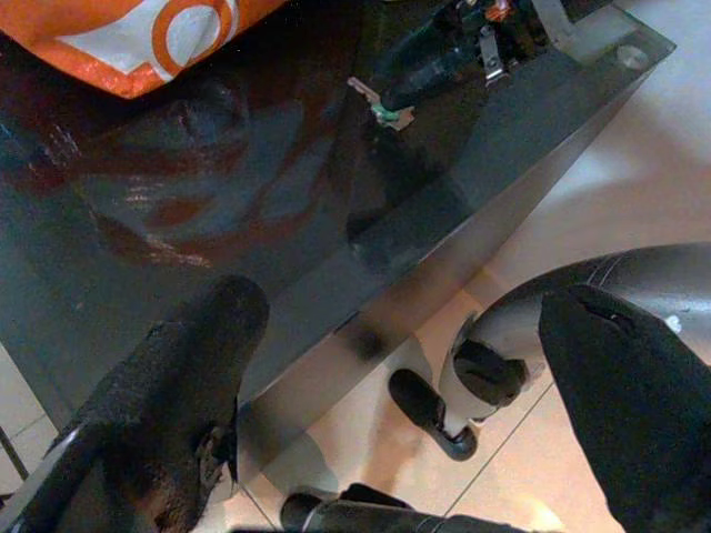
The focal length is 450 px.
Question: Which is closer to where the photo was taken from, the spot at (x=607, y=178) or the keys at (x=396, y=120)?
1: the keys at (x=396, y=120) 2: the spot at (x=607, y=178)
Answer: 1

Question: Out of the spot at (x=196, y=356) and the spot at (x=77, y=77), which is closer in?
1: the spot at (x=77, y=77) 2: the spot at (x=196, y=356)
Answer: 2

Question: For the spot at (x=100, y=106) and the spot at (x=202, y=330), whose distance to the camera is larger?
1: the spot at (x=202, y=330) 2: the spot at (x=100, y=106)
Answer: 2

Question: Find the depth of the spot at (x=261, y=238).
1: 98 millimetres 2: 157 millimetres 3: 252 millimetres 4: 61 millimetres
Answer: 3

